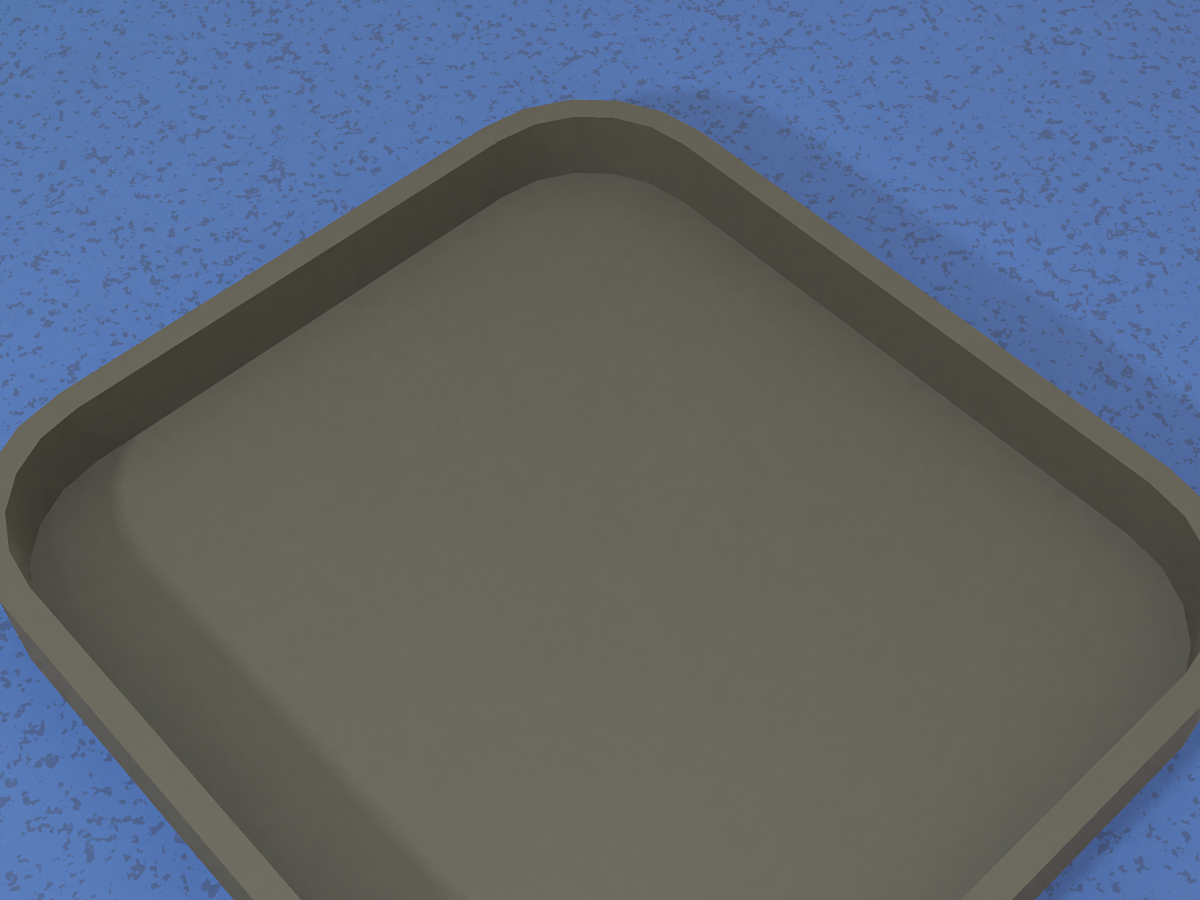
Tell which is farther away: pixel (237, 322) or pixel (93, 3).
Answer:
Pixel (93, 3) is the more distant one.
Range to pixel (923, 676)?
Answer:
Estimated at 0.297 meters.
between pixel (341, 325) and pixel (245, 854) which is further from camera
Answer:
Pixel (341, 325) is further away.
If you measured straight from pixel (245, 854) to pixel (237, 322) with a ruler, what would you get?
Answer:
My estimate is 0.109 meters.
Distance of pixel (692, 641) from the lens?
Answer:
Somewhere near 0.302 meters.
